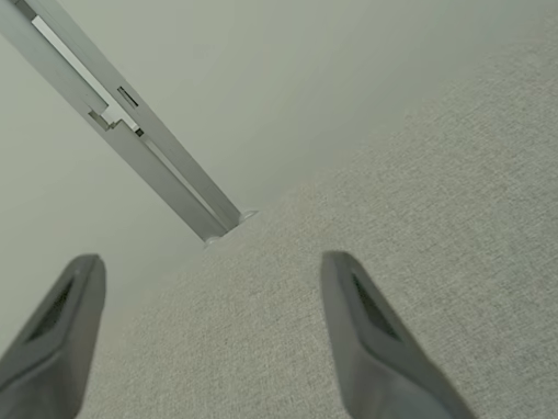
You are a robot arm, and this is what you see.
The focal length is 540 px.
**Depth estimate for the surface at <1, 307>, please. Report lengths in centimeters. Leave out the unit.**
85.4

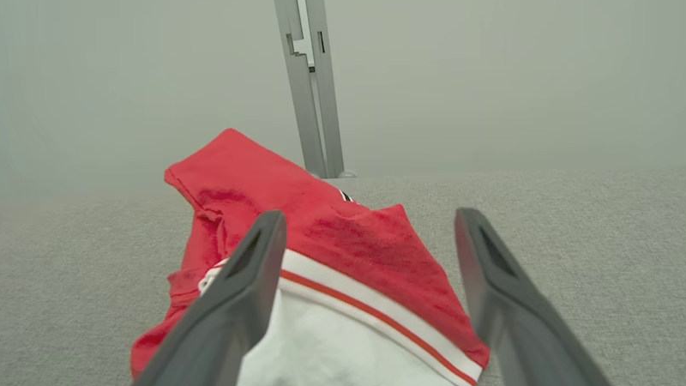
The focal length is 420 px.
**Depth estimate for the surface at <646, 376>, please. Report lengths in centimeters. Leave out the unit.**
22.3

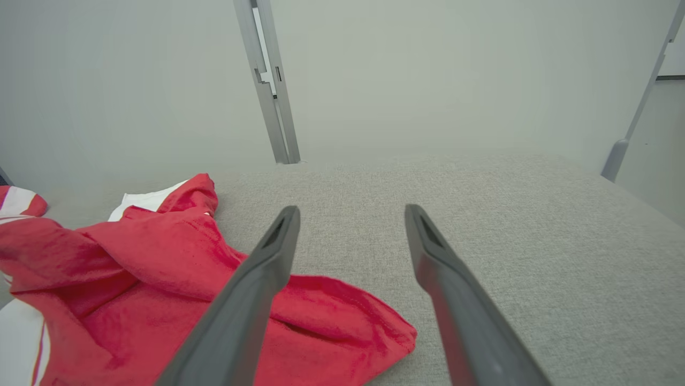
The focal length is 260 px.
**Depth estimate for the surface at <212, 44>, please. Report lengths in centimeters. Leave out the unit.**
63.8

